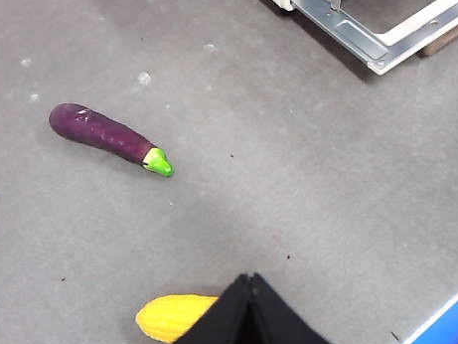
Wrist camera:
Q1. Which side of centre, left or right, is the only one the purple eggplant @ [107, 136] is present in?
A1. left

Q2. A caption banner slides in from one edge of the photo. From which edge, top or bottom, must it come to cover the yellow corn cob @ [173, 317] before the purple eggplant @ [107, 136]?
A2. bottom

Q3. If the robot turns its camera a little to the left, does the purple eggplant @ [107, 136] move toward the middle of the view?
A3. yes

